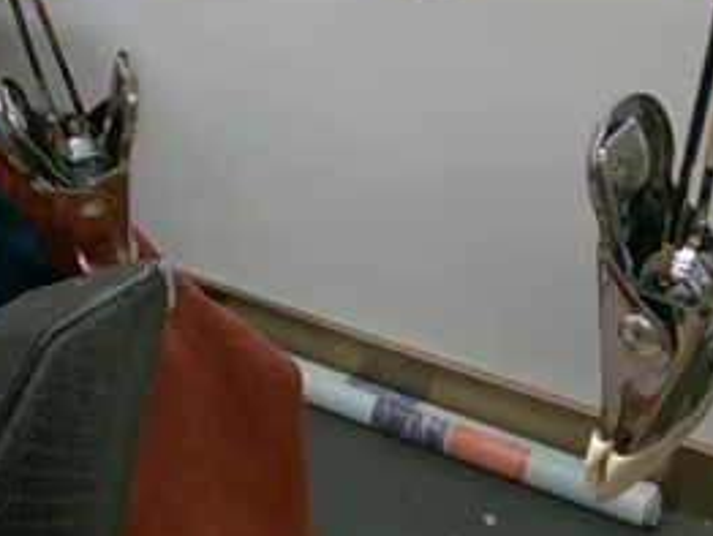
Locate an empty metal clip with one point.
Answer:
[662,295]

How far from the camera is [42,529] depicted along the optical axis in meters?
0.078

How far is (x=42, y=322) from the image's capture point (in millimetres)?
86

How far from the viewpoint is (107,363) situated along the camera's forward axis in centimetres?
9.0

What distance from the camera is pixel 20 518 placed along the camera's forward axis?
0.075 meters

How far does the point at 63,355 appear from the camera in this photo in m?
0.082
